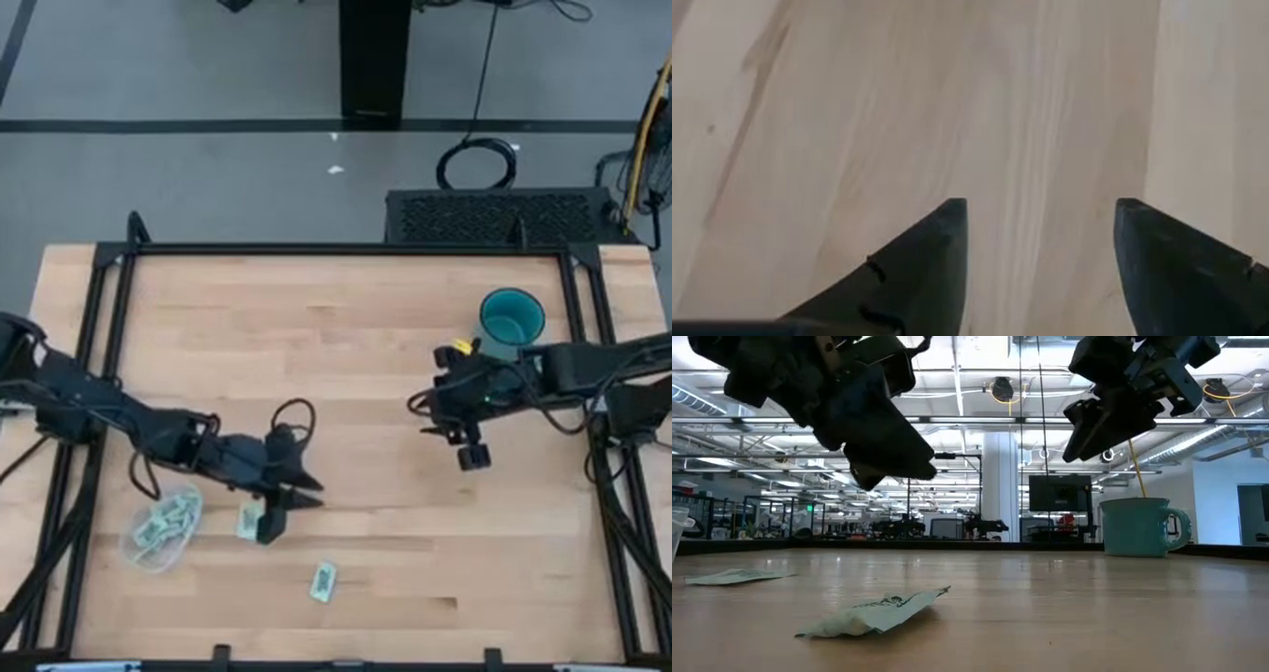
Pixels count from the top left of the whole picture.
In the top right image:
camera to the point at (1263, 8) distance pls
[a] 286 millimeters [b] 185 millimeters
[a] 286 millimeters
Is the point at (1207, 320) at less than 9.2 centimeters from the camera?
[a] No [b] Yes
[b] Yes
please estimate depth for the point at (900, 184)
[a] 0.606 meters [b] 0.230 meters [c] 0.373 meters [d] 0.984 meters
[b] 0.230 meters
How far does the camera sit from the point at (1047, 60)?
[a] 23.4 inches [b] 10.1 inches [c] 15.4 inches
[b] 10.1 inches
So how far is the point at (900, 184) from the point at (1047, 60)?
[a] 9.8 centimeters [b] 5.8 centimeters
[a] 9.8 centimeters
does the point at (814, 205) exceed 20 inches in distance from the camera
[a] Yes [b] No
[b] No
